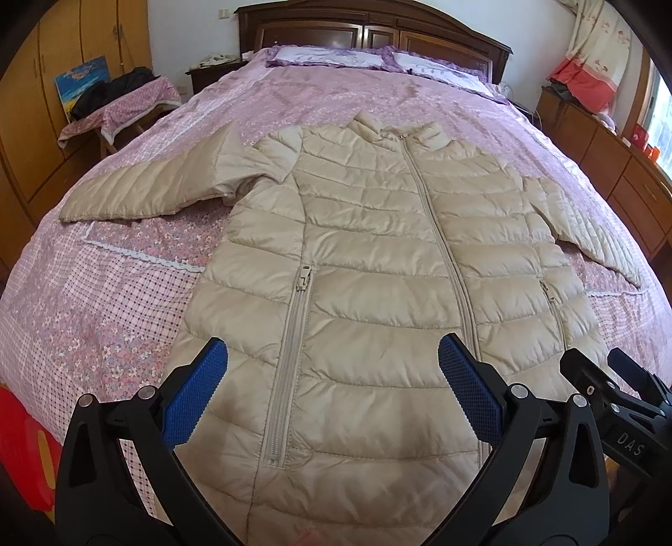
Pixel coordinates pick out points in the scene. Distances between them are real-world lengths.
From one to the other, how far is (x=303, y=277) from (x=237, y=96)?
77.0cm

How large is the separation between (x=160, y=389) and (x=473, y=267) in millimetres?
244

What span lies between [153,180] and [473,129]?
0.753 meters

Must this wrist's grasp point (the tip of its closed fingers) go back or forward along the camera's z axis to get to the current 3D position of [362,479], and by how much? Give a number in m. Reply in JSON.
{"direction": "back", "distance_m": 0.022}

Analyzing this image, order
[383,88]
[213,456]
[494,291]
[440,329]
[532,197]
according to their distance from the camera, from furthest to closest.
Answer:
[383,88]
[532,197]
[494,291]
[440,329]
[213,456]

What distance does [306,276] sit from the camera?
204 millimetres

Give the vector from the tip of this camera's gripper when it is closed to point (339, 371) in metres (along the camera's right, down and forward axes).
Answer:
(0.005, 0.029, 0.021)

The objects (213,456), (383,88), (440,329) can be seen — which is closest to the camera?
(213,456)

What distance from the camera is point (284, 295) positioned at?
7.42 inches

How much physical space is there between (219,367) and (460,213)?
0.282m

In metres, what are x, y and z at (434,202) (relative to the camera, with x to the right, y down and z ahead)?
(0.122, -0.081, 0.283)

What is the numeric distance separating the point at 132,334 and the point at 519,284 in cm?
35.9

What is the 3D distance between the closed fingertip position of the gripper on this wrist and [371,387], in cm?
4.7

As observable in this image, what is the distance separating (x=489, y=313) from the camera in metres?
0.179

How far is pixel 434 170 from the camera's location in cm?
33.0

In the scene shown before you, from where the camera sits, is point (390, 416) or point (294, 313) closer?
point (390, 416)

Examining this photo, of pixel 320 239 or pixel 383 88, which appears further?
pixel 383 88

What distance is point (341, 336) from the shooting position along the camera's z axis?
6.61 inches

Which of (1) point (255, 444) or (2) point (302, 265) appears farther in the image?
(2) point (302, 265)

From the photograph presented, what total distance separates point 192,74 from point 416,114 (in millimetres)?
1618

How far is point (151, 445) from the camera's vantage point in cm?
4.0

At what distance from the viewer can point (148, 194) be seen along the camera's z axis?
273mm

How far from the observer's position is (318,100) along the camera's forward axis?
571mm

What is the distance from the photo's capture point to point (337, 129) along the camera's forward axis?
375 millimetres

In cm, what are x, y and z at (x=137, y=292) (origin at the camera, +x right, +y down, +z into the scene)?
(-18.5, 2.2, 19.2)

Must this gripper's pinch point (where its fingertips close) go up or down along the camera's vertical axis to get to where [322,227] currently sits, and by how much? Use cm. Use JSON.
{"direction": "up", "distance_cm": 7.5}

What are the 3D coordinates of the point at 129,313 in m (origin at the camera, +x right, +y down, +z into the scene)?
(-0.185, 0.040, 0.176)
